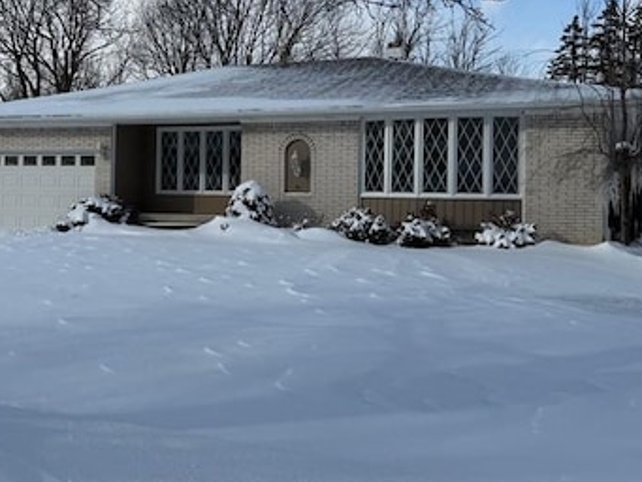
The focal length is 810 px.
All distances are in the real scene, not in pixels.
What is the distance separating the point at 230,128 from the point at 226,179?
1.14 m

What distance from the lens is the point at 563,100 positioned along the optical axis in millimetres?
15158

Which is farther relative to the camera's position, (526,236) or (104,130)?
(104,130)

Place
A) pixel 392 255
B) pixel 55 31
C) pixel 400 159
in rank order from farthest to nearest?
pixel 55 31 > pixel 400 159 > pixel 392 255

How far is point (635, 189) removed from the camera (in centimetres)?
1567

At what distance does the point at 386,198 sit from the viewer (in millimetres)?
16416

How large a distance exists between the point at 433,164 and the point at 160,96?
6.76 m

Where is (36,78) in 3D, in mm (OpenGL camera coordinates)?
(-12393, 7090, -33987)

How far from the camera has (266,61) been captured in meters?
33.0

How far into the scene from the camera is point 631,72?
1625 cm

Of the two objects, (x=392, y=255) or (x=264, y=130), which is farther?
(x=264, y=130)

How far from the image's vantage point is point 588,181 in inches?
604

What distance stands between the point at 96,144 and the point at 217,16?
49.0 ft

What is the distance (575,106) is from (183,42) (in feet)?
72.1

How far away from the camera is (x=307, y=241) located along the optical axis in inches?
590

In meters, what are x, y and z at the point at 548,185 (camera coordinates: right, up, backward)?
(4.13, 1.05, -15.55)

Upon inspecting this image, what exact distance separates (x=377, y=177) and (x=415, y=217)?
1360 mm

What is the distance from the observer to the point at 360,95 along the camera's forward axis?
1712 centimetres

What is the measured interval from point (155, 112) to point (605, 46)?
30.4 feet

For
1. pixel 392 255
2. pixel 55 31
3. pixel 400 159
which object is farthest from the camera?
pixel 55 31

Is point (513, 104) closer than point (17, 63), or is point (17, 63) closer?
point (513, 104)

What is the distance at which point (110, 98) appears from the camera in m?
19.5

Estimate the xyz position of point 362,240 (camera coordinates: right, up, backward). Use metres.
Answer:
(0.75, 0.03, -15.59)
